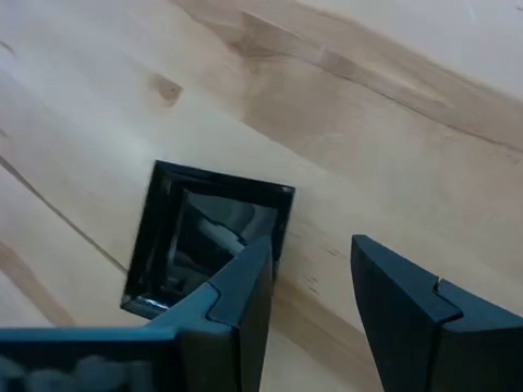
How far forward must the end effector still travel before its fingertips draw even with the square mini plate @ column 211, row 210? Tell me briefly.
Looks like 4.2 cm.

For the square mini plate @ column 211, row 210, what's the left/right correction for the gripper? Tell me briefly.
Roughly 4.2 cm to the left.

